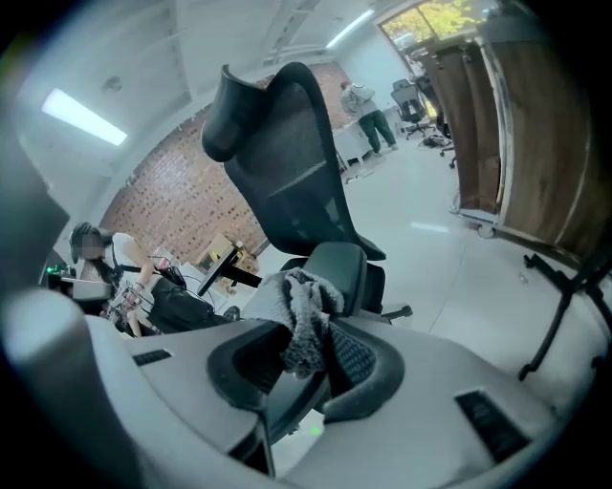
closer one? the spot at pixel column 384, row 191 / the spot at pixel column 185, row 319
It looks like the spot at pixel column 185, row 319 is nearer.
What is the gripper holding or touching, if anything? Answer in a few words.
A crumpled grey cloth
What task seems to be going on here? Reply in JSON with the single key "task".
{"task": "handling a grey cloth at an office chair"}
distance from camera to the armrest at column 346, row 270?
0.140 m, roughly.
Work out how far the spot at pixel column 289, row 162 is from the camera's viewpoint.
Approximately 0.349 m.
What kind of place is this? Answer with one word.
Office
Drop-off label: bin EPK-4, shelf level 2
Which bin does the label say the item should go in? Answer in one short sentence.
The item should go in bin EPK-4.
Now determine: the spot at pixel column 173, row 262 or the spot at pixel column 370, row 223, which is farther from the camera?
Looks like the spot at pixel column 173, row 262.
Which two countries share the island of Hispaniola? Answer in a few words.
Haiti and the Dominican Republic
